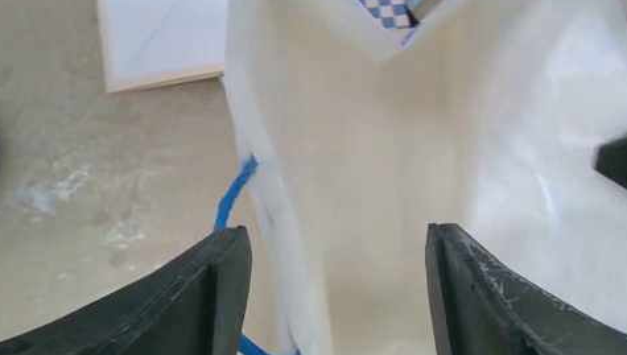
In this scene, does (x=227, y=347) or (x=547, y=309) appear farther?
(x=227, y=347)

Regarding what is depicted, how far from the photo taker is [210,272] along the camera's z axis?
113 mm

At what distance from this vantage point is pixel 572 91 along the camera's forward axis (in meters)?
0.234

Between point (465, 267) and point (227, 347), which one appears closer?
point (465, 267)

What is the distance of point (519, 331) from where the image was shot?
77 mm

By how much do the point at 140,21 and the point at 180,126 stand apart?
0.104 metres

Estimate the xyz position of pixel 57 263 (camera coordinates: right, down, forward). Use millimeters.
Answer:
(-207, 69, 489)

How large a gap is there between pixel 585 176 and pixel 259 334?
316 mm

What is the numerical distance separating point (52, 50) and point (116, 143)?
0.107 metres

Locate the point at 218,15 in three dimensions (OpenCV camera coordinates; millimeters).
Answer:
(-85, -148, 518)

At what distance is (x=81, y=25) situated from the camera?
53.4 cm

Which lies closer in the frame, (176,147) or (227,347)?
(227,347)

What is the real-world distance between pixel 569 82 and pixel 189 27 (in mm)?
374

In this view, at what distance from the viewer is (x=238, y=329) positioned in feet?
0.454

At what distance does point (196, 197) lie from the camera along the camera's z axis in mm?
503

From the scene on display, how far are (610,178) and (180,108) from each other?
0.386 meters

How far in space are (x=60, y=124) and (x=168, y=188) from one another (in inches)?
4.37

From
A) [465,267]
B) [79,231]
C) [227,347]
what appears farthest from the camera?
[79,231]

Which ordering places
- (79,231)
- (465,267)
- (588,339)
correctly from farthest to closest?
(79,231)
(465,267)
(588,339)

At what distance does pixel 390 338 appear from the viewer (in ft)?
1.446

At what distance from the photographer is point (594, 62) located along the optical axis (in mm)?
221

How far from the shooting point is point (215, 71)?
50.9 centimetres

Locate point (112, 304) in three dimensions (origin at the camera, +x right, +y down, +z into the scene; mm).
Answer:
(-32, 20, 97)
